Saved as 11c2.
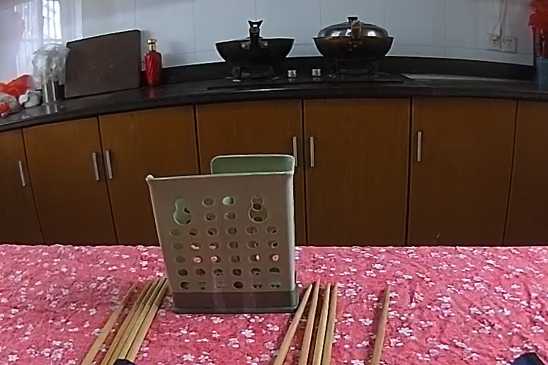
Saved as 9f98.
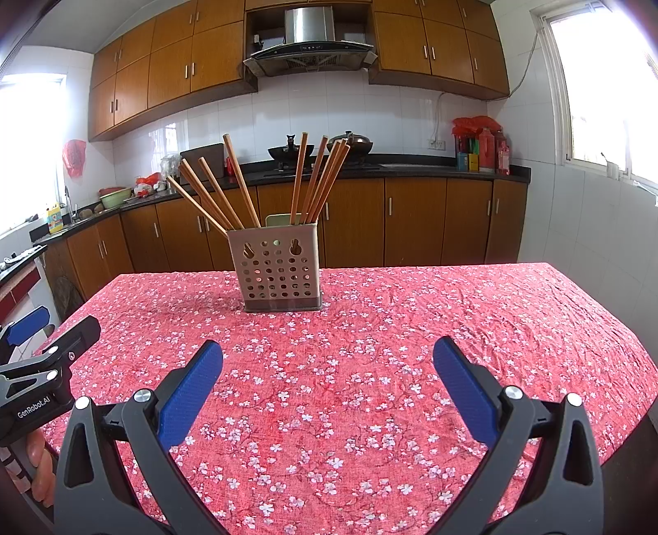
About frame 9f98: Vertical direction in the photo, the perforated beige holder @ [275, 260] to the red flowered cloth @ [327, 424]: down.
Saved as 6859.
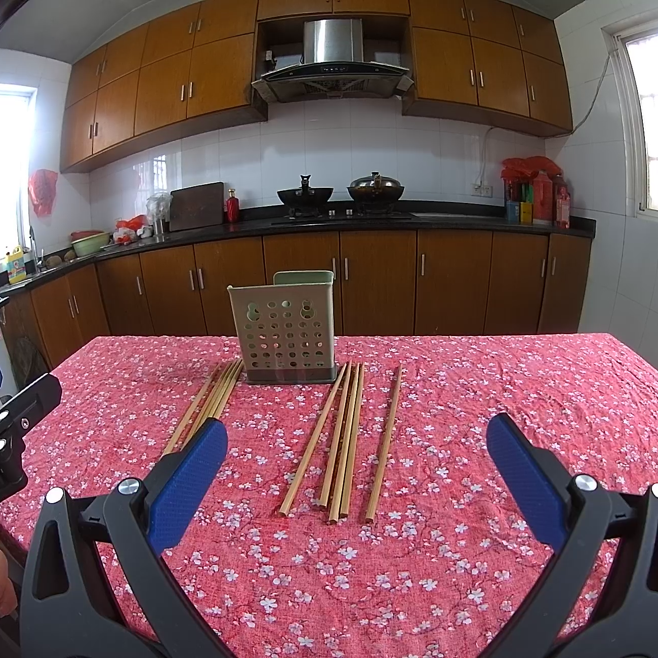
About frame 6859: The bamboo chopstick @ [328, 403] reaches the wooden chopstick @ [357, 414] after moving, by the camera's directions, 1.4 inches to the right, 0.4 inches down and 0.6 inches back.
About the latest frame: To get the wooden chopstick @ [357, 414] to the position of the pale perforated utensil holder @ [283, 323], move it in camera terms 3.6 inches to the left, 4.2 inches up and 1.0 inches forward.
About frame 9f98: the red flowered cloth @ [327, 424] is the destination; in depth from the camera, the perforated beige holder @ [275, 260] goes closer
